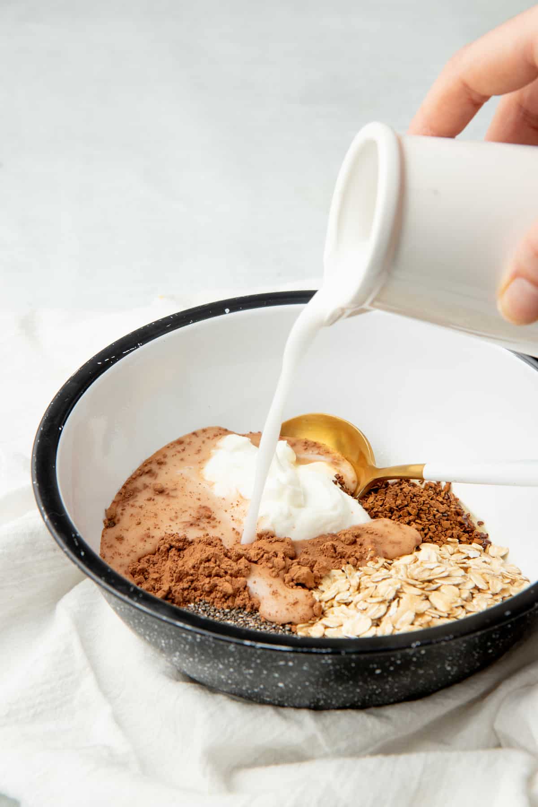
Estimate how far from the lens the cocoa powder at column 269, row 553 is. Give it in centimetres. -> 39.9 centimetres.
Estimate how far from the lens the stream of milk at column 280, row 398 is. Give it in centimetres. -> 40.7 centimetres.
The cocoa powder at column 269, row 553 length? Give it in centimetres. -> 9.1 centimetres.
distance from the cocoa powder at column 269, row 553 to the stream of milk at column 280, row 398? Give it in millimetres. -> 51 millimetres.
